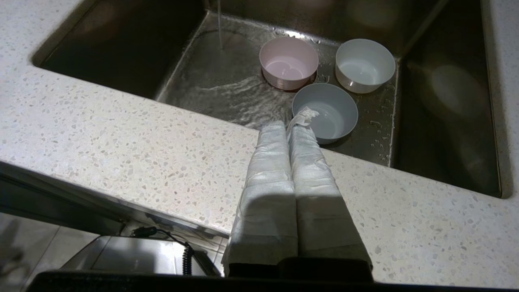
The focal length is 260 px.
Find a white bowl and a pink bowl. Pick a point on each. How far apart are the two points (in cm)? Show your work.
White bowl: at (364, 64), depth: about 56.8 cm
Pink bowl: at (288, 63), depth: about 57.5 cm
Gap across the image: about 16.5 cm
Depth gap = 57.5 - 56.8 = 0.7 cm
Total distance = sqrt(gap across the image^2 + depth gap^2) = sqrt(16.5^2 + 0.7^2) = 16.5 cm
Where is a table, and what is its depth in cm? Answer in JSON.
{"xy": [121, 133], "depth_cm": 24.3}
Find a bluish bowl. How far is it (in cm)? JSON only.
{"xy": [325, 108], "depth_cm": 51.7}
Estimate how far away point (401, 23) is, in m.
0.522
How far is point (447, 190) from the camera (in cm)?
23.3
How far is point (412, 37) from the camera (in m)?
0.535
